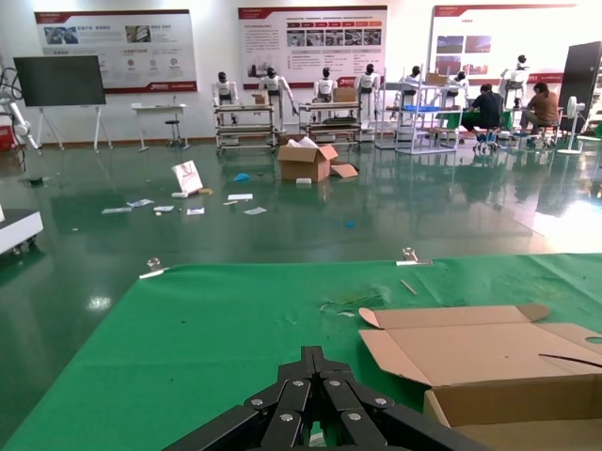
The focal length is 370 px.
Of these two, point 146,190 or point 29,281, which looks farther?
point 146,190

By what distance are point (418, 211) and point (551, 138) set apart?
3.867 m

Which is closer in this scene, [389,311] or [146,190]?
[389,311]

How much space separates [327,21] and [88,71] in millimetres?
3631

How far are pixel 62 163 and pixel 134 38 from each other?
2.081m

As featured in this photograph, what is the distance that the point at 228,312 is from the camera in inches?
26.10

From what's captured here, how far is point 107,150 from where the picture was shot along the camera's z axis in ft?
19.129

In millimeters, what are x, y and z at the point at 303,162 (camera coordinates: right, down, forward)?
(55, -687, 4126)

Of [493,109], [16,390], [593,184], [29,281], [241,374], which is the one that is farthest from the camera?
[493,109]

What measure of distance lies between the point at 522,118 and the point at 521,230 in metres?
3.532

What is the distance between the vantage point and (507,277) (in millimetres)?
765

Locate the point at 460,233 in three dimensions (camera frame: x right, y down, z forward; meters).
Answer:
(1.254, 0.076, 2.848)

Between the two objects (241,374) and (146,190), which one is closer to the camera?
(241,374)

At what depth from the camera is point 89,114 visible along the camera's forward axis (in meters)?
5.714

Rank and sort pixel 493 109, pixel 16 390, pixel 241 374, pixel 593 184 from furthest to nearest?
pixel 493 109 > pixel 593 184 > pixel 16 390 > pixel 241 374

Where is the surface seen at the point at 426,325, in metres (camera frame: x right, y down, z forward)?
(0.202, 0.161, 0.580)

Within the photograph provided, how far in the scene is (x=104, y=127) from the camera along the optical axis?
5837 millimetres

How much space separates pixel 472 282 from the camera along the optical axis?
0.758m

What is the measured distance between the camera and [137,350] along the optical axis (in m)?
0.568

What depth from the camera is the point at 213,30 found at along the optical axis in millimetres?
5461

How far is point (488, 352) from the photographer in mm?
504

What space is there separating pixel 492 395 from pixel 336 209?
117.20 inches

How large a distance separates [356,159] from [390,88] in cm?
127.9
